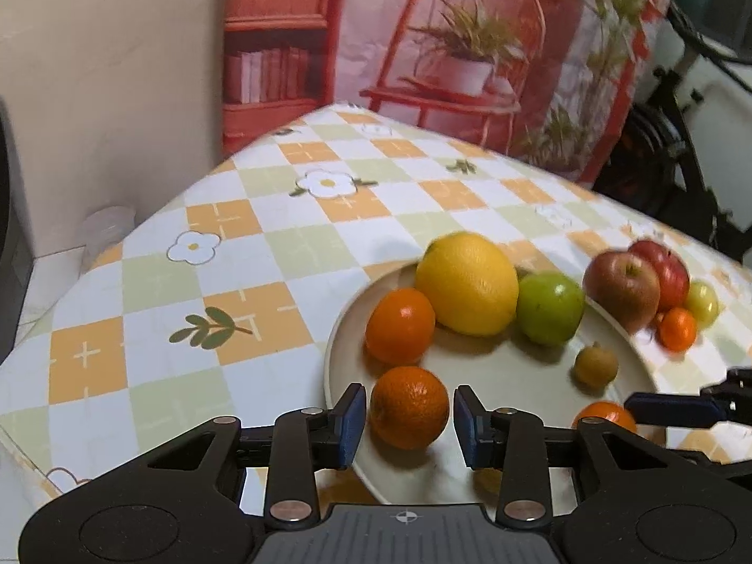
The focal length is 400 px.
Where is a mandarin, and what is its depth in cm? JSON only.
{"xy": [409, 407], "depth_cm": 14.5}
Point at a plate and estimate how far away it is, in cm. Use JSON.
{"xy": [341, 361], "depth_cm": 19.3}
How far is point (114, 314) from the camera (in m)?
0.20
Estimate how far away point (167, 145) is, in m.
0.84
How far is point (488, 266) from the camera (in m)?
0.22
